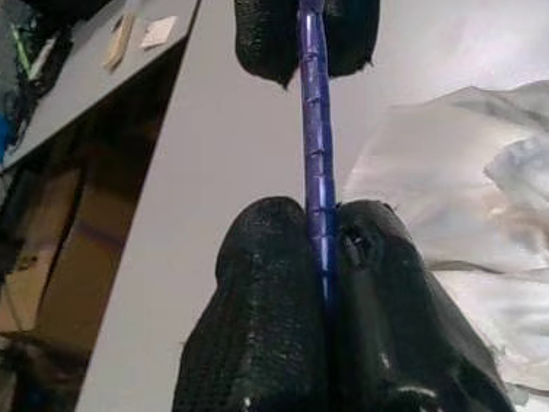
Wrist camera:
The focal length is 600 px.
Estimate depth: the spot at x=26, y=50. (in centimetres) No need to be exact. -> 138 centimetres
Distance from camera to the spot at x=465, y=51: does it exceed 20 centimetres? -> Yes
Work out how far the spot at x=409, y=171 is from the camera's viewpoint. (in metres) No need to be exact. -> 0.35 metres
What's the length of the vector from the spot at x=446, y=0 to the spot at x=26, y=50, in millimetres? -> 1190 millimetres
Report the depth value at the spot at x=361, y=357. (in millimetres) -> 64 millimetres
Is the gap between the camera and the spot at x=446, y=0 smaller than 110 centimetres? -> Yes
